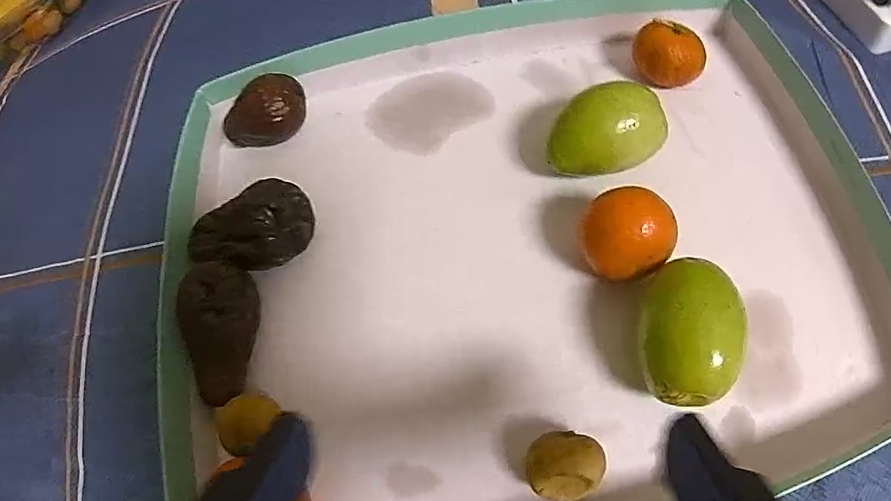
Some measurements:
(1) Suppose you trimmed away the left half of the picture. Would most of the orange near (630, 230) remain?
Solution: yes
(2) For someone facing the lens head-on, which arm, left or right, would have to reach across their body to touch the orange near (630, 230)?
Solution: right
